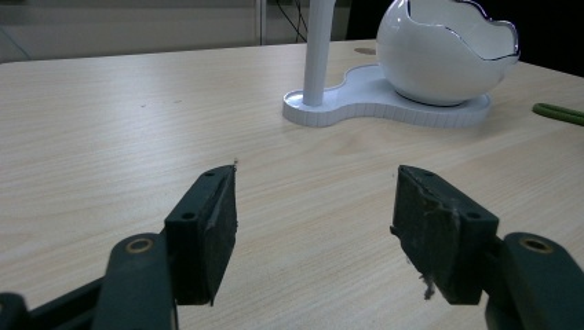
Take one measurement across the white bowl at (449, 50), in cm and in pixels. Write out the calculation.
Physical size ~ 13.0 cm
Edges: (378, 52), (518, 52)
Apparent size = 518 - 378 = 140 px
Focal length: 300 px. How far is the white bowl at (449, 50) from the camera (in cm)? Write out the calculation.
Distance = focal length * physical size / apparent size = 300 * 13.0 / 140 = 27.9 cm
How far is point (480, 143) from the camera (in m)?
0.275
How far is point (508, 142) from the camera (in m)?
0.283
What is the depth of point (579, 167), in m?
0.253
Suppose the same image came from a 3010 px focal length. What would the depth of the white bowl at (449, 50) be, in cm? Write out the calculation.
Distance = focal length * physical size / apparent size = 3010 * 13.0 / 140 = 279.5 cm
